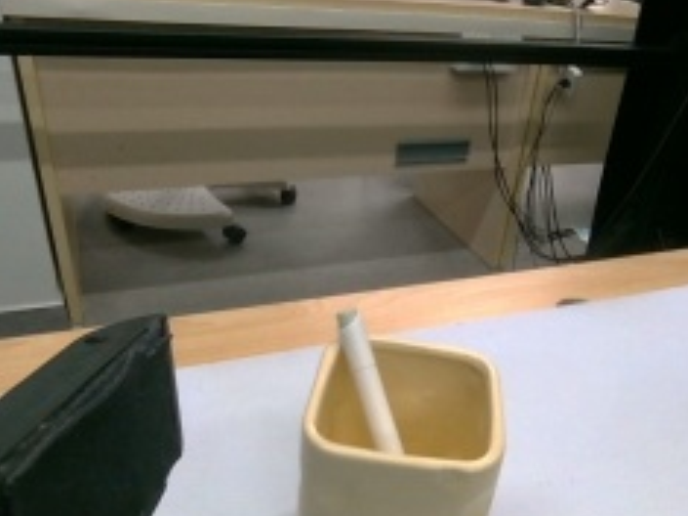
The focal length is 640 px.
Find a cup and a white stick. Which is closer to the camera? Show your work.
Cup: at (393, 511), depth ≈ 25.3 cm
White stick: at (355, 347), depth ≈ 29.1 cm
Comparison: 25.3 < 29.1
Answer: cup
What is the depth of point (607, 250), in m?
1.630
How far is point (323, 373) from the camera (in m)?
0.282
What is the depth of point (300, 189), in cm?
227.3
